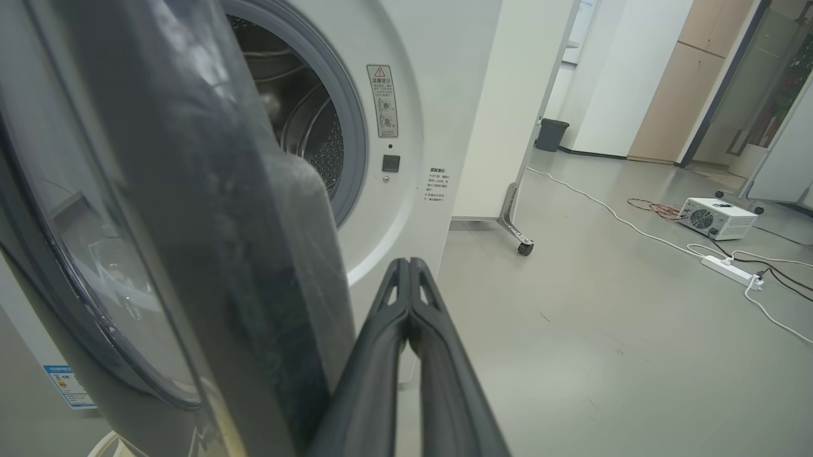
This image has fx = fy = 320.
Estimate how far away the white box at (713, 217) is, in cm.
168.0
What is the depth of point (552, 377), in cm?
71.7
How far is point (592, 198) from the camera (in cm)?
198.6
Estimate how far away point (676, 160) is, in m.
3.58
